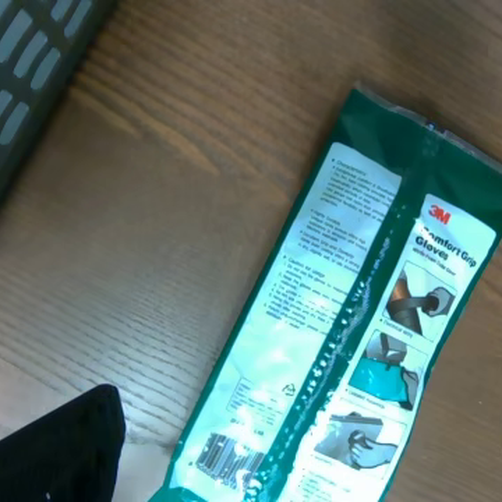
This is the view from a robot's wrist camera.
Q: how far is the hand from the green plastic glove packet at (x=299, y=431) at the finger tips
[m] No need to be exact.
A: Approx. 0.20 m
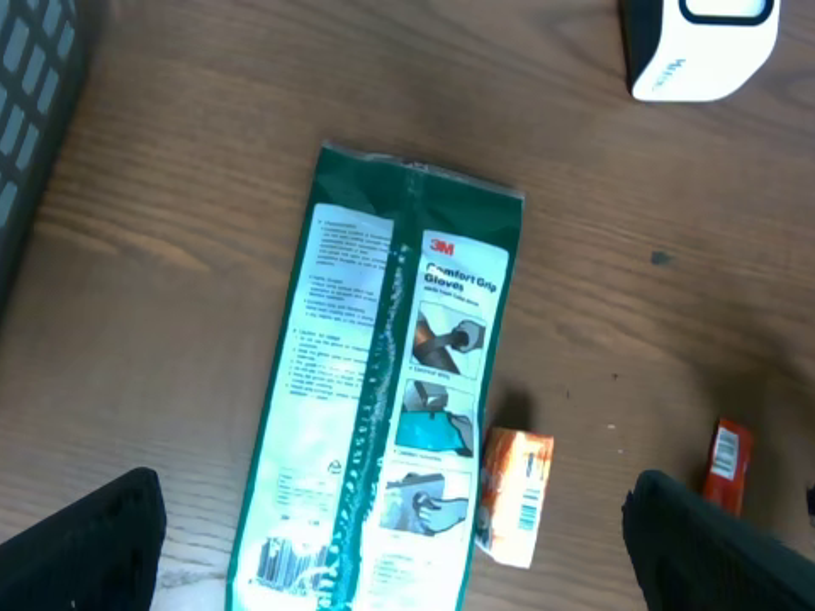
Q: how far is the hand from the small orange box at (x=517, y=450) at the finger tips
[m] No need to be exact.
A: Approx. 0.24 m
